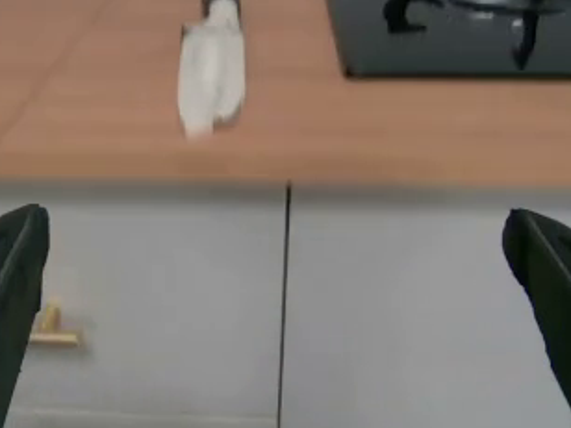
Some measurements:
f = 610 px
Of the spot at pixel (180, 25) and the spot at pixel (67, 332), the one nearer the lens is the spot at pixel (67, 332).
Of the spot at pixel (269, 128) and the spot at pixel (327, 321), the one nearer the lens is the spot at pixel (269, 128).
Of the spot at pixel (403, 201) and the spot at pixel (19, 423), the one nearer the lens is the spot at pixel (403, 201).
